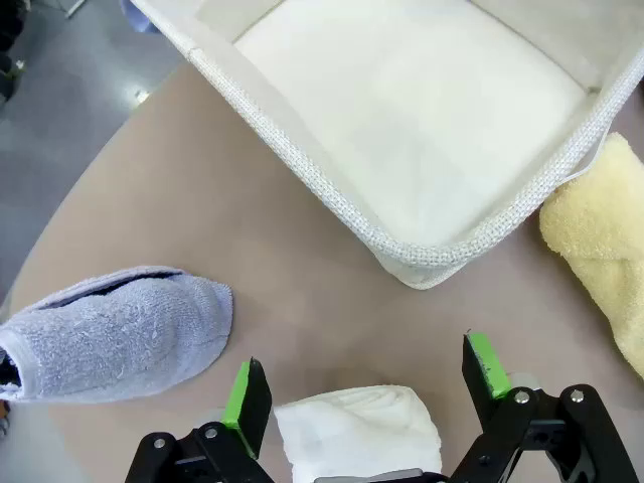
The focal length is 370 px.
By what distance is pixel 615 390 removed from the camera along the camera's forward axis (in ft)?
0.630

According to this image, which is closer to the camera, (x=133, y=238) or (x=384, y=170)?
(x=384, y=170)

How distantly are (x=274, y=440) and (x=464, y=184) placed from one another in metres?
0.232

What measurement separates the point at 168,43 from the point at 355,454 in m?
1.864

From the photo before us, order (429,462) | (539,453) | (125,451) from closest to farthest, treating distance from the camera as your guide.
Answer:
(429,462)
(539,453)
(125,451)

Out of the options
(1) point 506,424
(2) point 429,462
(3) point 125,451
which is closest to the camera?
(1) point 506,424

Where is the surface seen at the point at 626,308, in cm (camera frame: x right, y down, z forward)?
(17.4, 3.5, 15.3)

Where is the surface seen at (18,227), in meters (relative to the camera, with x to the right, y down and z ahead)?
(-1.794, -0.109, 1.623)

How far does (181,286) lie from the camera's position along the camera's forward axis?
0.221 metres

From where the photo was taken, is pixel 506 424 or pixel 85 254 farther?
pixel 85 254

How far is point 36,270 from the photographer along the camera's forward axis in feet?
1.089

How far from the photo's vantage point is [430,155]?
9.47 inches

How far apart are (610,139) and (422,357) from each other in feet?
0.612

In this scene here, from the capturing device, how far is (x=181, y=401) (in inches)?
10.63

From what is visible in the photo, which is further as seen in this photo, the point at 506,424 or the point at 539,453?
the point at 539,453

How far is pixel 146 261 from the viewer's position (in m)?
0.291

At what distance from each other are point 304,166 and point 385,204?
0.136 m

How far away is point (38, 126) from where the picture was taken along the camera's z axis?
169.7cm

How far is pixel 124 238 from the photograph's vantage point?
30.0cm

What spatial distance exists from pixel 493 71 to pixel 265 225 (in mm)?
213

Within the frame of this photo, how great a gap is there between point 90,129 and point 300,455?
6.308 feet

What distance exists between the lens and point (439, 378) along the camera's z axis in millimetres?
228

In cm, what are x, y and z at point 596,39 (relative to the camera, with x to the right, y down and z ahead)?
(18.5, -13.9, 16.4)
